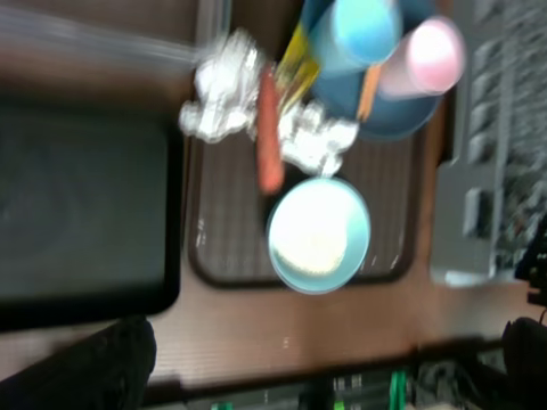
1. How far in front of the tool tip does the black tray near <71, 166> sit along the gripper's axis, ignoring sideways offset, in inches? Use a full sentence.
Looking down the gripper's axis, the fingertips are behind the black tray near <71, 166> by 9.2 inches.
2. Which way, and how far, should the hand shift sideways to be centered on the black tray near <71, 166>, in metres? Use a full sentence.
The sideways correction needed to align the end effector with the black tray near <71, 166> is 0.226 metres left.
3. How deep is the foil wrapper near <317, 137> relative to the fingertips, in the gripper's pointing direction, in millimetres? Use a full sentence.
The fingertips would come level with the foil wrapper near <317, 137> after a forward move of 324 millimetres.
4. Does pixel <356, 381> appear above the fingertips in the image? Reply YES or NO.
NO.
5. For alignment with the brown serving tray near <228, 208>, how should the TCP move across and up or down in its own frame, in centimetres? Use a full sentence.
The in-plane displacement from the gripper axis to the brown serving tray near <228, 208> amounts to 10.6 centimetres left and 10.3 centimetres down.
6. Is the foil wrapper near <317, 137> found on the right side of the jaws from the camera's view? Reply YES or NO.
NO
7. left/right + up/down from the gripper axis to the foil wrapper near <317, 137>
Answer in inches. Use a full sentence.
The in-plane displacement from the gripper axis to the foil wrapper near <317, 137> amounts to 0.5 inches left and 1.5 inches down.
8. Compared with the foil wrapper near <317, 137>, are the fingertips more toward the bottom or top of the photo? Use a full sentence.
The fingertips are closer to the bottom edge than the foil wrapper near <317, 137>.
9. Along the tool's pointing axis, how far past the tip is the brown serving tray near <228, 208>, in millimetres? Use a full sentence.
Projected onto the approach axis, the distance from the fingertips to the brown serving tray near <228, 208> comes to 278 millimetres.
